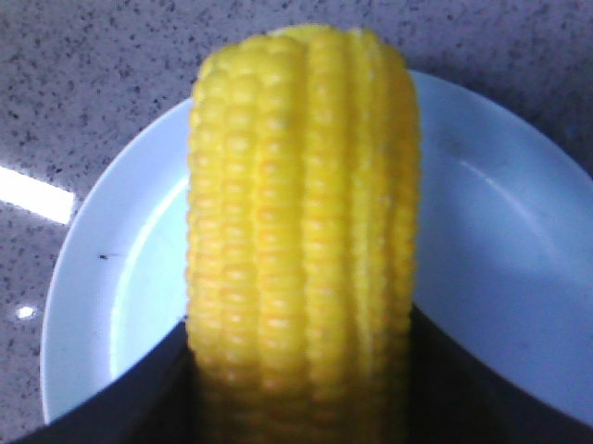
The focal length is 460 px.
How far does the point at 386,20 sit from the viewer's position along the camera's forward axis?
0.150 meters

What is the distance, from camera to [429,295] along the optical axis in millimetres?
140

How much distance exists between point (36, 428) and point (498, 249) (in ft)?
0.612

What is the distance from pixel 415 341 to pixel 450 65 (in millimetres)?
92

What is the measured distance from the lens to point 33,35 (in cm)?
19.3

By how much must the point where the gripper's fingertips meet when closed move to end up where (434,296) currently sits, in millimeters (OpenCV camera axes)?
(40, -6, 23)

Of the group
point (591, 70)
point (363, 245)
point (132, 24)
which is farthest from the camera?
point (132, 24)

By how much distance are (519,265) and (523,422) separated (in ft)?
0.257

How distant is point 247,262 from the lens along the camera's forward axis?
8.7 centimetres

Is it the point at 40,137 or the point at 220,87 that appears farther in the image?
the point at 40,137

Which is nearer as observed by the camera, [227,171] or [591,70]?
[227,171]

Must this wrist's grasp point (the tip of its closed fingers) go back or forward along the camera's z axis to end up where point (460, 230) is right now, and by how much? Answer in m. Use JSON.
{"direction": "forward", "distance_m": 0.023}

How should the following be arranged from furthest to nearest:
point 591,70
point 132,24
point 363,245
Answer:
point 132,24
point 591,70
point 363,245

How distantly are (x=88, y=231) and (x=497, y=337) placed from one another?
137 mm

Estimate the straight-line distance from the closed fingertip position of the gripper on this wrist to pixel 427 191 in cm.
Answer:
6.0

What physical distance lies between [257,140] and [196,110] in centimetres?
1.9

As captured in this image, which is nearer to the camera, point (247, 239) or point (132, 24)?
point (247, 239)

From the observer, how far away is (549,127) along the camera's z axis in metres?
0.134

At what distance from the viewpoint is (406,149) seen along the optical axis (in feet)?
0.302

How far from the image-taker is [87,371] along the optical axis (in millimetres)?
165

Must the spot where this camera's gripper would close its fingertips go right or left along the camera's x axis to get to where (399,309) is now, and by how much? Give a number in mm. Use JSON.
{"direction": "right", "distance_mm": 18}

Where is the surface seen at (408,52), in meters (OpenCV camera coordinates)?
(0.037, -0.051, 0.148)

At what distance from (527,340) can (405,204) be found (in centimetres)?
7.2

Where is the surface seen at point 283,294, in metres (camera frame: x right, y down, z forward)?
(-0.002, 0.016, 0.085)

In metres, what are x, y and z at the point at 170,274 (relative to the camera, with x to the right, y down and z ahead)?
(-0.044, 0.023, 0.165)

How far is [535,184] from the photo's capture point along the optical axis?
12.6 cm

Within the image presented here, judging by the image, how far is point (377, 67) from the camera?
0.090 metres
